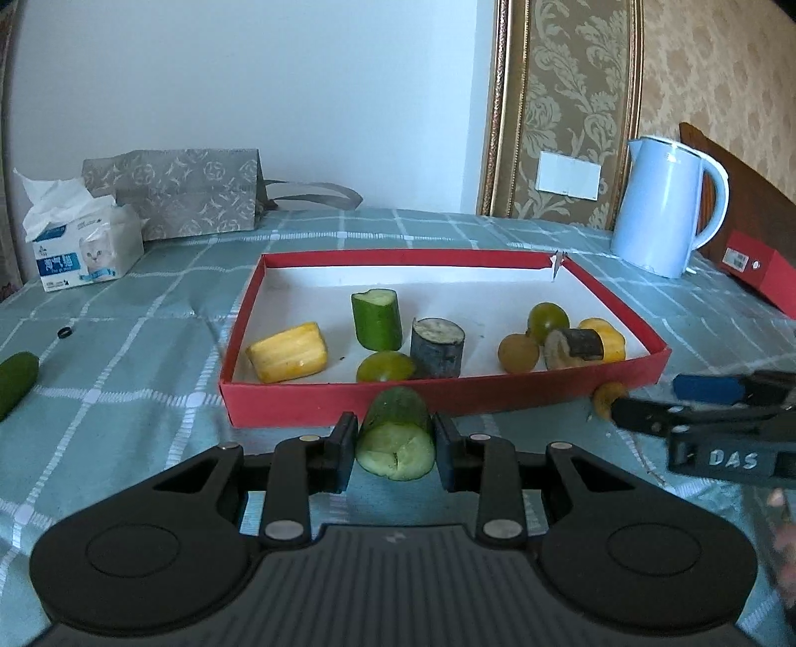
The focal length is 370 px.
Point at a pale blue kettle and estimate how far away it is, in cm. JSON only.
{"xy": [662, 209], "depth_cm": 47.3}
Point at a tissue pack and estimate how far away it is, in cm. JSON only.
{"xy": [85, 249], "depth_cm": 30.9}
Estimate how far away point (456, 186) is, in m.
0.793
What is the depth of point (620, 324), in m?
0.294
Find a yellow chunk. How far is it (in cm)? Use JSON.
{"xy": [289, 351], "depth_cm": 22.2}
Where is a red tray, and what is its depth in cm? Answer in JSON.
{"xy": [299, 406], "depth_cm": 18.7}
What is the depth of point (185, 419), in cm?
19.2
